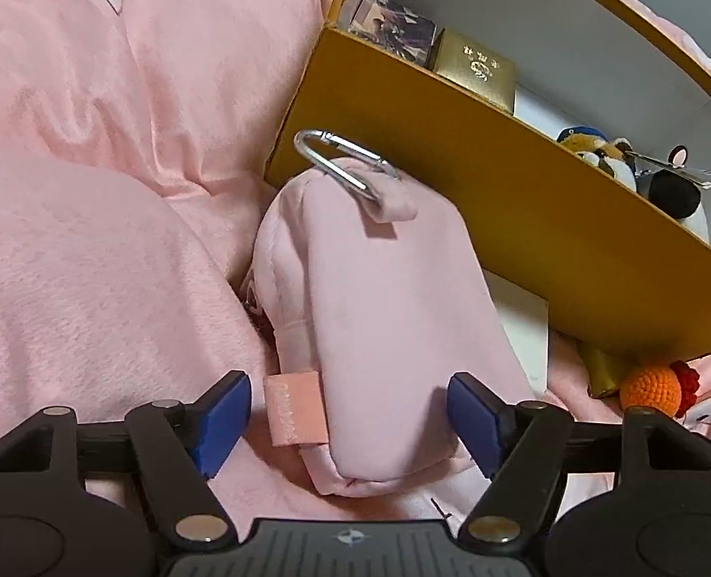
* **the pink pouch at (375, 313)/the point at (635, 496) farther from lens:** The pink pouch at (375, 313)
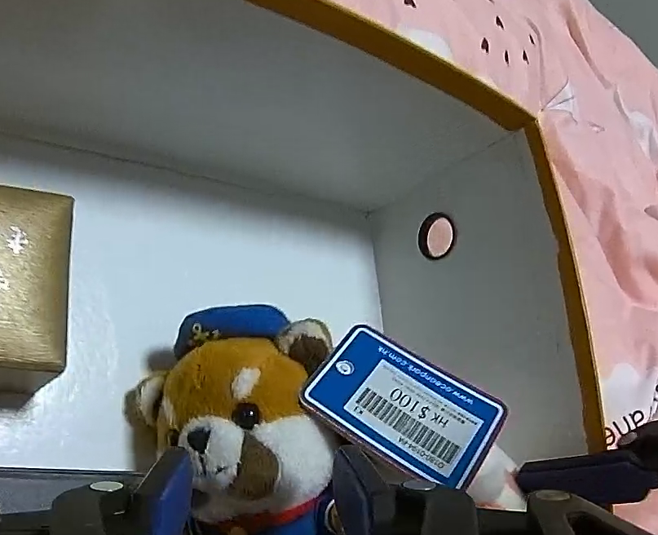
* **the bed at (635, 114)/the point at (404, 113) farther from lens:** The bed at (635, 114)
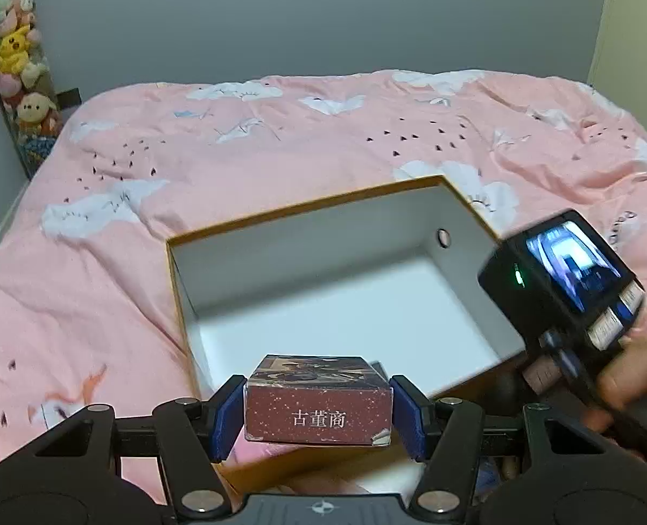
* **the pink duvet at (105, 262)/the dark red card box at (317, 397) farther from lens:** The pink duvet
